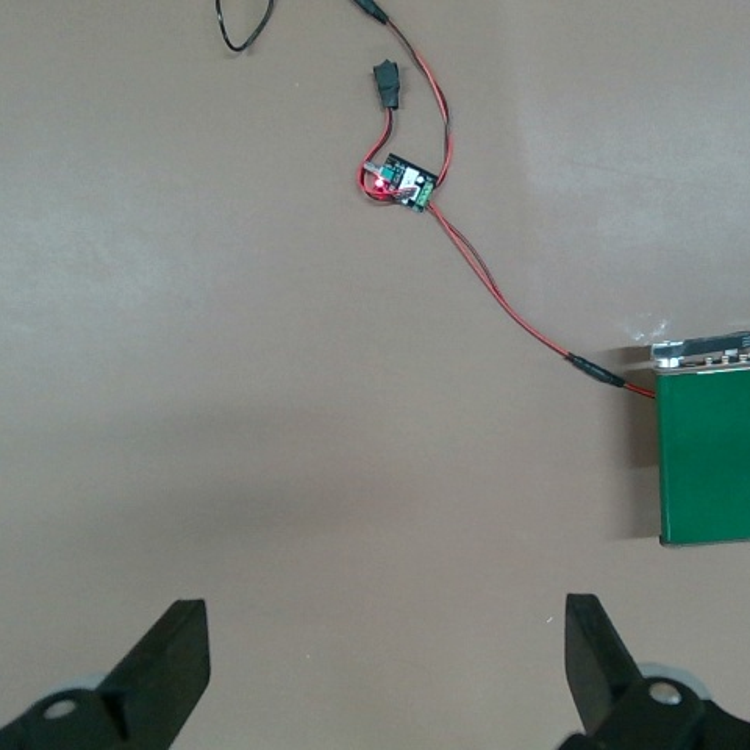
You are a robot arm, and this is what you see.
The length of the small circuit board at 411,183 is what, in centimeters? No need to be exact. ~5 centimeters
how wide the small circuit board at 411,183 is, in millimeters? ~35 millimeters
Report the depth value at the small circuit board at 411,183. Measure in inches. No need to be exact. ~21 inches
